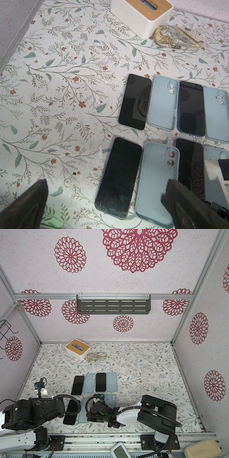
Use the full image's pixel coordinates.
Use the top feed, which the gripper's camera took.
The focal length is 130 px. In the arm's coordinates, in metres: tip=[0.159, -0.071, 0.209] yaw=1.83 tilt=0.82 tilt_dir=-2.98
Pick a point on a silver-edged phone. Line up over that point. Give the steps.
Silver-edged phone: at (135, 102)
Spot straight below the gripper: (99, 170)
Gap right in the image: about 0.089 m
Gap up in the image: about 0.156 m
Image right, in the arm's axes = (cos(yaw), sin(yaw)) = (cos(1.83), sin(1.83)) = (-0.256, 0.967)
Image up, in the arm's axes = (-sin(yaw), cos(yaw)) = (-0.967, -0.256)
Move = gap right * image right + gap up * image up = 0.089 * (-0.256, 0.967) + 0.156 * (-0.967, -0.256) = (-0.174, 0.046) m
New position = tip + move = (0.159, -0.071) + (-0.174, 0.046) = (-0.015, -0.025) m
Distance to move = sqrt((-0.174)^2 + 0.046^2) = 0.180 m
Lined up before the move (within 0.02 m)? 0.180 >= 0.02, so no
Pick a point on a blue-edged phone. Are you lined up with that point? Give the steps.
Blue-edged phone: at (191, 109)
Spot straight below the gripper: (99, 170)
Gap right in the image: about 0.245 m
Gap up in the image: about 0.141 m
Image right, in the arm's axes = (cos(yaw), sin(yaw)) = (cos(1.83), sin(1.83)) = (-0.256, 0.967)
Image up, in the arm's axes = (-sin(yaw), cos(yaw)) = (-0.967, -0.256)
Move = gap right * image right + gap up * image up = 0.245 * (-0.256, 0.967) + 0.141 * (-0.967, -0.256) = (-0.199, 0.201) m
New position = tip + move = (0.159, -0.071) + (-0.199, 0.201) = (-0.040, 0.130) m
Distance to move = sqrt((-0.199)^2 + 0.201^2) = 0.283 m
Lined up (within 0.02 m)? 0.283 >= 0.02, so no
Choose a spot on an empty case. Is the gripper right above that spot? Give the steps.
Empty case: at (155, 178)
Spot straight below the gripper: (99, 170)
Gap right in the image: about 0.125 m
Gap up in the image: about -0.018 m
Image right, in the arm's axes = (cos(yaw), sin(yaw)) = (cos(1.83), sin(1.83)) = (-0.256, 0.967)
Image up, in the arm's axes = (-sin(yaw), cos(yaw)) = (-0.967, -0.256)
Move = gap right * image right + gap up * image up = 0.125 * (-0.256, 0.967) + (-0.018) * (-0.967, -0.256) = (-0.015, 0.125) m
New position = tip + move = (0.159, -0.071) + (-0.015, 0.125) = (0.144, 0.054) m
Distance to move = sqrt((-0.015)^2 + 0.125^2) = 0.126 m
Lined up (within 0.02 m)? 0.126 >= 0.02, so no
